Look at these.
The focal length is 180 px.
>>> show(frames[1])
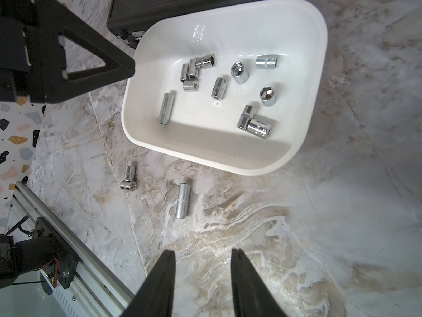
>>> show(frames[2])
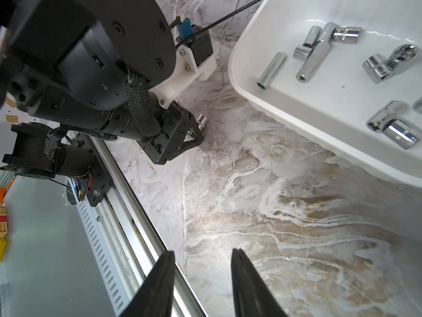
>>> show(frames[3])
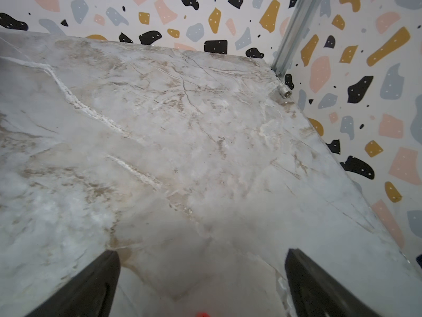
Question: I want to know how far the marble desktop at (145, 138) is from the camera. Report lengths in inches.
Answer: About 8.5 in.

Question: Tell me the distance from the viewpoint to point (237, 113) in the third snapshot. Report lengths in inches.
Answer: About 11.3 in.

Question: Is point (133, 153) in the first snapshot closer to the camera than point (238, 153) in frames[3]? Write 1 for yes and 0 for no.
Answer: 0

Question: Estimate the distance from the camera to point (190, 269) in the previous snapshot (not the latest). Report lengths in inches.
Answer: About 10.4 in.

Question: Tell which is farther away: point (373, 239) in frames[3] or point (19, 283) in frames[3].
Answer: Point (373, 239) in frames[3].

